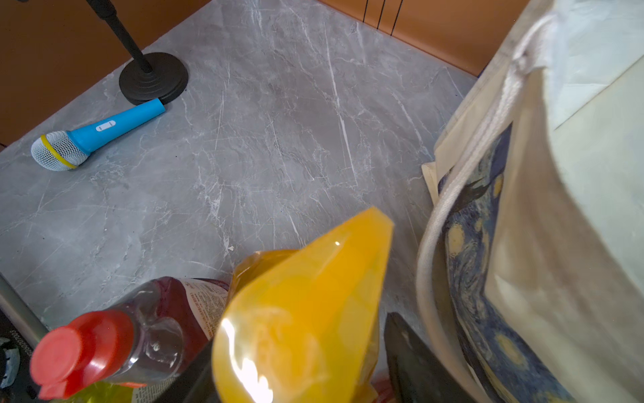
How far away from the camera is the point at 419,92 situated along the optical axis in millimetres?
434

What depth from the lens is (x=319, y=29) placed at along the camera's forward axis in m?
0.494

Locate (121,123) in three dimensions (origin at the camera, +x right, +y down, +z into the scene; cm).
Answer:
(-31.2, -11.0, 36.2)

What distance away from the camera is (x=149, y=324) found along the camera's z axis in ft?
0.427

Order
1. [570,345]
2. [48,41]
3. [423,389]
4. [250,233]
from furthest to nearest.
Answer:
[48,41]
[250,233]
[570,345]
[423,389]

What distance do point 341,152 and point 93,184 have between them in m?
0.391

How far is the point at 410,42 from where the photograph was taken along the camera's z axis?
0.503 metres

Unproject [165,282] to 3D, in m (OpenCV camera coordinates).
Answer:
(-0.115, 0.061, 0.173)

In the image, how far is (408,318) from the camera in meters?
0.290

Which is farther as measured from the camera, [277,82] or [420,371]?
[277,82]

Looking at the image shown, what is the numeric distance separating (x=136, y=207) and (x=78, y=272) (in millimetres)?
100

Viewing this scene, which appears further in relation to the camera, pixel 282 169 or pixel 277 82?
pixel 277 82

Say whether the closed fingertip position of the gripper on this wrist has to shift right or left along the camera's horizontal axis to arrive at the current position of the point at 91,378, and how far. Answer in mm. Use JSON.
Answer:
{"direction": "left", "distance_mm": 103}

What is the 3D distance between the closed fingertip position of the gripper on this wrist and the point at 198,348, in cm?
11.8

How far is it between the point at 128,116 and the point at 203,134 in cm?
11.7

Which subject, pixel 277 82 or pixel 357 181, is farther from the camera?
pixel 277 82

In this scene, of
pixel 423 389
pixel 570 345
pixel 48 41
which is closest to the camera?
pixel 423 389

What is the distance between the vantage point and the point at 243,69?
0.444 meters

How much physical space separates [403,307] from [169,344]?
10.31 inches

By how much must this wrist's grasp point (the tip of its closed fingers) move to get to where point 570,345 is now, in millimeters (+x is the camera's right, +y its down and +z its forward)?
(117, 13, 8)

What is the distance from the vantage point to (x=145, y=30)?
458 mm

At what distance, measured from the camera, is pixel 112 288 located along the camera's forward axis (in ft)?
0.968

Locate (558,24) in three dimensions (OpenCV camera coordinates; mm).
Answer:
(113, -74, 104)

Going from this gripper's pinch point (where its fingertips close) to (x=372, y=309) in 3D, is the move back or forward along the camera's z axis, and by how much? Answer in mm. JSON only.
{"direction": "back", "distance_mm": 41}

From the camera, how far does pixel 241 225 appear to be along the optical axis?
0.330 metres

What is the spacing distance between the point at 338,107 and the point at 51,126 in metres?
0.498

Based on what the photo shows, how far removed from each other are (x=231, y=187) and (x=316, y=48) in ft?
1.077
